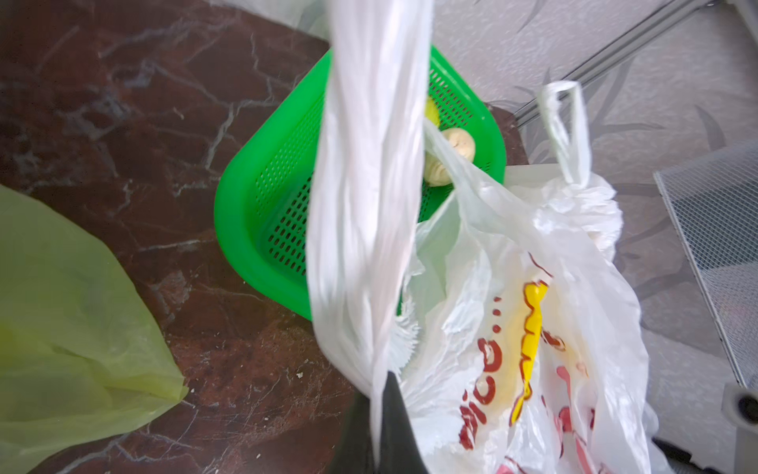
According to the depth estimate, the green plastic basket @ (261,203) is 250 mm from the camera.
